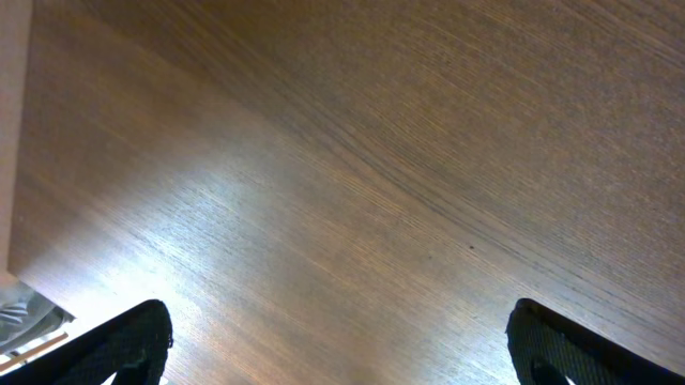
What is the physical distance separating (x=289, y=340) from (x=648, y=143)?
0.356m

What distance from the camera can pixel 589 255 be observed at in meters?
0.267

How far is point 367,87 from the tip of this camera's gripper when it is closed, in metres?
0.212

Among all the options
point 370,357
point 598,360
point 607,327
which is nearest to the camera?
point 598,360

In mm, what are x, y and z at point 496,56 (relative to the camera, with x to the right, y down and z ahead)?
(107, -96, 242)

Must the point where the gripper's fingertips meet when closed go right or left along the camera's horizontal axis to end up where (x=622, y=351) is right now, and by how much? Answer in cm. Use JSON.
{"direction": "right", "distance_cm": 5.4}

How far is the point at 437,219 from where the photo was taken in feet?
0.948

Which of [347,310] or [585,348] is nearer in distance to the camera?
[585,348]

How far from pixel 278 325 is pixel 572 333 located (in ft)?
1.114

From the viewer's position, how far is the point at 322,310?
1.144ft

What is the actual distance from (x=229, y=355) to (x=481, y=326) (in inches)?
11.12

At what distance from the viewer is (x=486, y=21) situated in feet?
0.780

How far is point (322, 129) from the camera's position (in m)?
0.291

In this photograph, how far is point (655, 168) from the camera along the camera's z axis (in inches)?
9.38

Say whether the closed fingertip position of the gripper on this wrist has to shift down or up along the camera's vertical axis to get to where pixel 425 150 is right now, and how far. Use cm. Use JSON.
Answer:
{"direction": "up", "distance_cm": 6.8}

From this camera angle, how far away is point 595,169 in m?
0.248

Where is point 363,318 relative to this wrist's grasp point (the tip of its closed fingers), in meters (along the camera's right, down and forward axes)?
(0.020, 0.088, 0.243)

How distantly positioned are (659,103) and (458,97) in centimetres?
12.7

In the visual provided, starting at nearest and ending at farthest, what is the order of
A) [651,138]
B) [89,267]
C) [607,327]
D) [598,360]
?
[598,360] < [651,138] < [607,327] < [89,267]

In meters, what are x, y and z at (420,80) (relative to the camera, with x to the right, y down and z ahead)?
(0.057, -0.084, 0.260)

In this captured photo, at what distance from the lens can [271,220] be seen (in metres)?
0.332

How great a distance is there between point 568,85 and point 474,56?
66 mm

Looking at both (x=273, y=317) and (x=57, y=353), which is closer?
(x=57, y=353)

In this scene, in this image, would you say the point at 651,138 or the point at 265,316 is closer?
the point at 651,138

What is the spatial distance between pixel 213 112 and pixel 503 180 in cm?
25.3

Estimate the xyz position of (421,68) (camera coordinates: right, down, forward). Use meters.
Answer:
(0.057, -0.092, 0.257)

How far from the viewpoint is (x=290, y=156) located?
30.6cm
